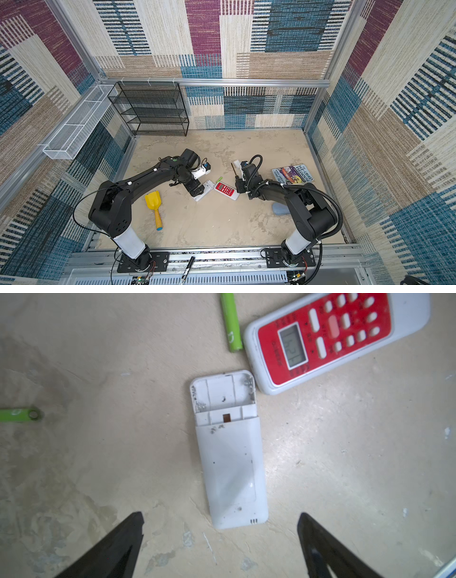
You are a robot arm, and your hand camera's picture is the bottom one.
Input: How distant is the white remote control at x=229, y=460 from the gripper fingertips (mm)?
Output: 50 mm from the fingertips.
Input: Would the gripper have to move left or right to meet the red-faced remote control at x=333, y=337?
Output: Should be right.
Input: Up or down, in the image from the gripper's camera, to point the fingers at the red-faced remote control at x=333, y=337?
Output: Up, toward the red-faced remote control at x=333, y=337.
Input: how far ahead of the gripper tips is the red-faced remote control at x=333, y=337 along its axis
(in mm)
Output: Looks like 73 mm.
